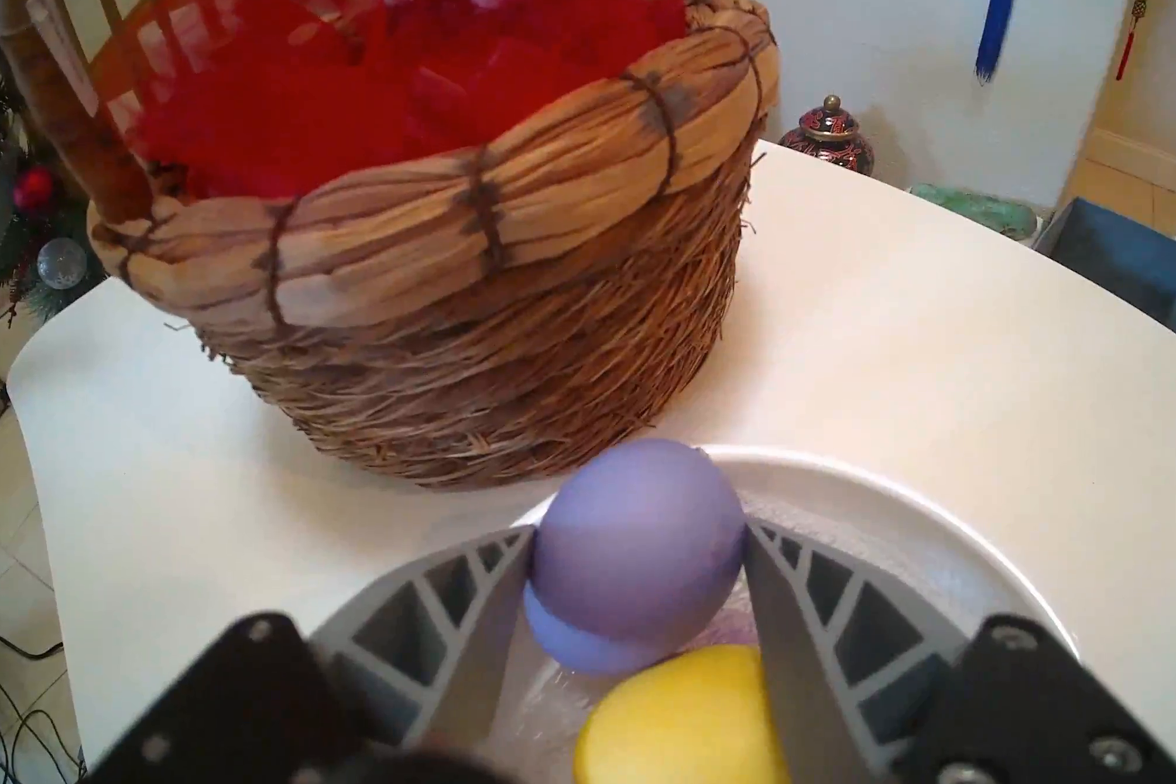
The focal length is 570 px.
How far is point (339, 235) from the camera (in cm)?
10.1
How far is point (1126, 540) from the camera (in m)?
0.165
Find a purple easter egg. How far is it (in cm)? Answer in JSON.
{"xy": [637, 552], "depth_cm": 10.2}
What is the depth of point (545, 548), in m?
0.111
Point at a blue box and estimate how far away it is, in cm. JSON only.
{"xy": [1127, 257], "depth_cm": 115.0}
